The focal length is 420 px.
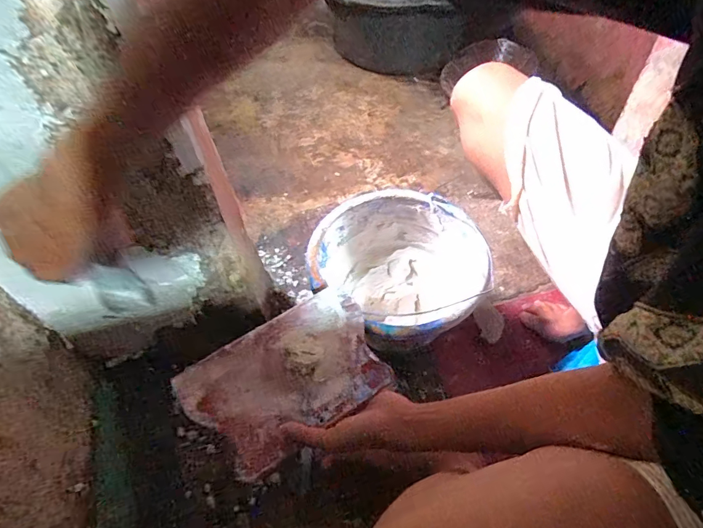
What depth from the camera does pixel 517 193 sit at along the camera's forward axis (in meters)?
0.51

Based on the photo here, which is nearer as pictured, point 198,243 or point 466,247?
point 198,243

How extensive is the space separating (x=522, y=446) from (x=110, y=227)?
43.6 cm

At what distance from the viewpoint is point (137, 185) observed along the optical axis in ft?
1.37

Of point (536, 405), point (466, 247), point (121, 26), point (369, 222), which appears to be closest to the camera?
point (121, 26)

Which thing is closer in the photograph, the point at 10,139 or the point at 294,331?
the point at 10,139

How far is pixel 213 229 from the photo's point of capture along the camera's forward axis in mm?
488

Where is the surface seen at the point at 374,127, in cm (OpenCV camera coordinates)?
(6.2, -35.1, 108.8)

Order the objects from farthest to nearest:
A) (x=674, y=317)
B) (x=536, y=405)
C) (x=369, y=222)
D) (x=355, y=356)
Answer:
(x=369, y=222)
(x=355, y=356)
(x=536, y=405)
(x=674, y=317)

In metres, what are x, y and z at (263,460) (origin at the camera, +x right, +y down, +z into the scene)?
(-0.082, 0.187, 0.416)

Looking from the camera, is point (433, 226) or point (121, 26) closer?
point (121, 26)

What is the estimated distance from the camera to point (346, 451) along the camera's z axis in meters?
0.41

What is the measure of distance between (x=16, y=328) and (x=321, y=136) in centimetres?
75.1

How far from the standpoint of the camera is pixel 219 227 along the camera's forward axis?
1.611 ft

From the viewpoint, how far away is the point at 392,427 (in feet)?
1.32

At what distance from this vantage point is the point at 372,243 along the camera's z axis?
2.261 feet

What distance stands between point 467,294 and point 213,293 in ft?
1.14

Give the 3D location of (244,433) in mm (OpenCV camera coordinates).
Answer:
(-104, 168, 433)

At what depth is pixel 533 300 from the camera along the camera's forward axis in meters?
0.71

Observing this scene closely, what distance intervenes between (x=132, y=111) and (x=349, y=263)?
389 millimetres

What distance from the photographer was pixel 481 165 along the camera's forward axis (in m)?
0.57

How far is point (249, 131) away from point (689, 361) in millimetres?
1050

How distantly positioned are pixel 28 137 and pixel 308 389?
0.33m
